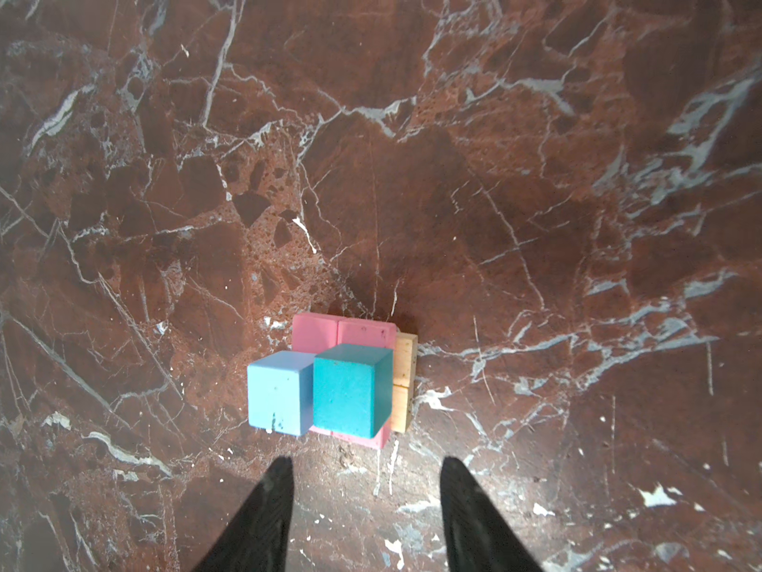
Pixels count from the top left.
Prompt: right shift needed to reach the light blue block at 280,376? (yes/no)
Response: No

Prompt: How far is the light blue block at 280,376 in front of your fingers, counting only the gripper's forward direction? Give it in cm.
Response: Roughly 5.5 centimetres ahead of the tips.

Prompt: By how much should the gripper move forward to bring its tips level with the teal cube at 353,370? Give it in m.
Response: 0.044 metres in the pointing direction.

